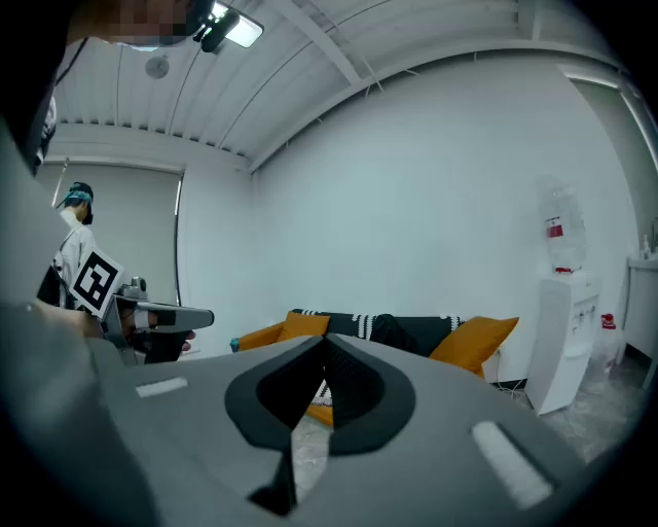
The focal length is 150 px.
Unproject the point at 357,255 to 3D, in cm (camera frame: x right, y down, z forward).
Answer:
(30.8, -5.6, 152.6)

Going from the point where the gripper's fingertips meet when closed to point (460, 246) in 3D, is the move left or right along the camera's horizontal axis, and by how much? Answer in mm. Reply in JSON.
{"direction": "right", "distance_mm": 1049}

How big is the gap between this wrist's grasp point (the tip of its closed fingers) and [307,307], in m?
1.89

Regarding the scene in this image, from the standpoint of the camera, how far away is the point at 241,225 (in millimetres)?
2382

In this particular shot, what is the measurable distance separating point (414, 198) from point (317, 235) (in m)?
1.11

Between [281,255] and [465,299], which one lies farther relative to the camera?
[281,255]

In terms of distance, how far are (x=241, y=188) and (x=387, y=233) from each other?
2.55 metres

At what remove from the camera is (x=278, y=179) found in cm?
229.6

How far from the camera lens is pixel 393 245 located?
4.325 feet

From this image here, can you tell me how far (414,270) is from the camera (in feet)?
3.96

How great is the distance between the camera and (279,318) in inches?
90.38

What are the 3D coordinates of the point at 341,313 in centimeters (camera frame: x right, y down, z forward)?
(16.6, 55.5, 160.6)

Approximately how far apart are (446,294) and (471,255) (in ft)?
1.19

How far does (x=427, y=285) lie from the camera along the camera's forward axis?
45.17 inches

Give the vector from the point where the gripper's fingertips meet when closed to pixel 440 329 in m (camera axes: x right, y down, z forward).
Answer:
(0.911, 0.489, 0.904)

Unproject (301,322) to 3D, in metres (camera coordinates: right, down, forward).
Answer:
(-0.269, 0.673, 1.630)

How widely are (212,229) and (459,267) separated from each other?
2989 mm

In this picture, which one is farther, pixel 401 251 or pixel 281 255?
pixel 281 255

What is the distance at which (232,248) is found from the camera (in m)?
2.25

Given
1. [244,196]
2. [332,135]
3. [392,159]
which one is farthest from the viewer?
[244,196]

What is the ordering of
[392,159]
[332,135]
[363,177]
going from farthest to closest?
1. [332,135]
2. [363,177]
3. [392,159]

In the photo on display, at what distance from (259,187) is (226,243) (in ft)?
4.01

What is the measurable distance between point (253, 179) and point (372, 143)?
226.5 centimetres

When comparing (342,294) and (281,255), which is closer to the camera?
(342,294)

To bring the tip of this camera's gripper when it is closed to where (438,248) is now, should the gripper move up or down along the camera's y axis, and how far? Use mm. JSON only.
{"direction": "up", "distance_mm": 156}

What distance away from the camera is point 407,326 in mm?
1173

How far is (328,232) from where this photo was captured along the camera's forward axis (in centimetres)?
173.0
